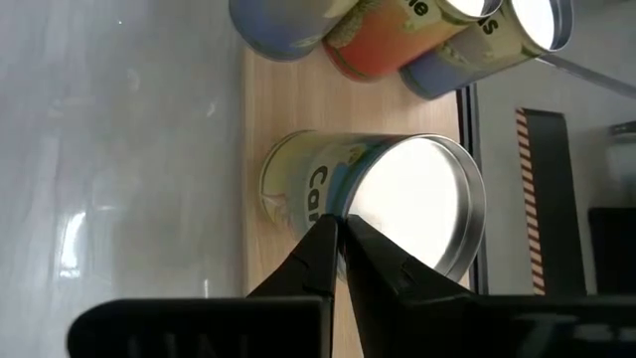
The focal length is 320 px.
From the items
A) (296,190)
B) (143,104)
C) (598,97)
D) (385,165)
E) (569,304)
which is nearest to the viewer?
(569,304)

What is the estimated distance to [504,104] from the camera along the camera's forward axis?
1640 millimetres

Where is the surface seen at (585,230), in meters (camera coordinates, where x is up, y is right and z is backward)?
(-0.284, 1.552, -1.863)

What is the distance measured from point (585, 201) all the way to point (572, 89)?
2.214ft

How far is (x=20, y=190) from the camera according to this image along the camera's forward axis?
18.7cm

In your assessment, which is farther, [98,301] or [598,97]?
[598,97]

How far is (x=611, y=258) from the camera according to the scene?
5.984ft

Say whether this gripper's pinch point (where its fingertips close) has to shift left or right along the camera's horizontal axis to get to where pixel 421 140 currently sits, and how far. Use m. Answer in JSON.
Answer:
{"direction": "right", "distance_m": 0.031}

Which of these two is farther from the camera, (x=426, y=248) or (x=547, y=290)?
(x=547, y=290)

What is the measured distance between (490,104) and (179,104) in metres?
1.69

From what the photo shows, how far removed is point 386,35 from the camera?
189 mm

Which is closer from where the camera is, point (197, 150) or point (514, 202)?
point (197, 150)

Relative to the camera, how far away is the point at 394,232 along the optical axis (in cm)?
12.9

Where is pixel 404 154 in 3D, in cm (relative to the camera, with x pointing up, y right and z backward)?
(1.0, 3.4, -12.6)

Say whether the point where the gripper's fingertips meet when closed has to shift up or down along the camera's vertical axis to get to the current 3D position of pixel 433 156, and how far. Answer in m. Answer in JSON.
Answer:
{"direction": "up", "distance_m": 0.028}

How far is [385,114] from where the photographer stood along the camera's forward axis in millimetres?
256

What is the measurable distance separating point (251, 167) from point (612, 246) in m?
2.38

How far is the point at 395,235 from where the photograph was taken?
12.9 cm

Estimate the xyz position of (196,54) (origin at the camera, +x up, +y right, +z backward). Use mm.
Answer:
(93, -89, -239)

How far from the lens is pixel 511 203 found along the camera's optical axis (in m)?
1.60

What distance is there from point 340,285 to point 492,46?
18.3 centimetres

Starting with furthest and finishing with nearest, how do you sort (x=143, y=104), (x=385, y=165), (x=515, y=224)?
(x=515, y=224), (x=143, y=104), (x=385, y=165)

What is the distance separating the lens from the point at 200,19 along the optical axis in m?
0.24

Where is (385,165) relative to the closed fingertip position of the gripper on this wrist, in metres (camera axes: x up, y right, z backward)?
(0.024, 0.015, -0.014)

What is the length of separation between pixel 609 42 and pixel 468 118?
2.75m

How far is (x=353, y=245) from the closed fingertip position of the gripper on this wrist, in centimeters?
1.9

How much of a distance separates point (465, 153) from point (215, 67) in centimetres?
19.1
